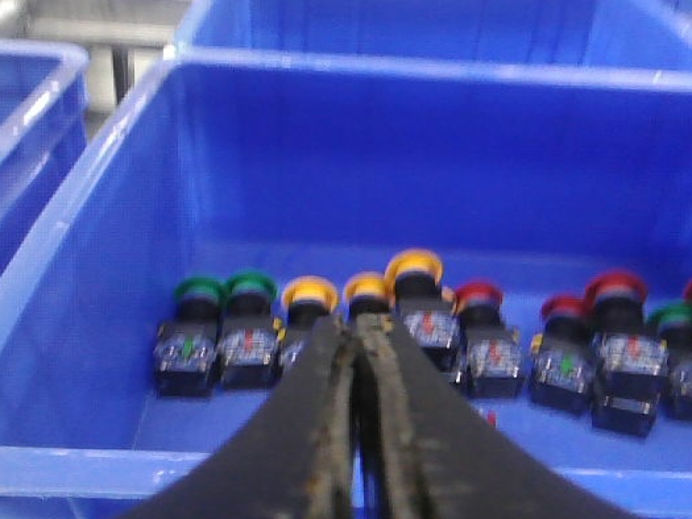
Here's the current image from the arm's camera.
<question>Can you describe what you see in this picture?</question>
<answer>A dark gripper reaches toward a blue plastic bin holding a row of small black parts with green, yellow and red round ends, with more blue bins around it.</answer>
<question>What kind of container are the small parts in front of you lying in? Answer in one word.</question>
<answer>Bin</answer>
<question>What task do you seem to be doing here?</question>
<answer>I seem to be picking small parts from a bin or placing them in it.</answer>
<question>Is the spot at pixel <564, 228> more in the foreground than the spot at pixel <426, 264>?</question>
<answer>No.</answer>
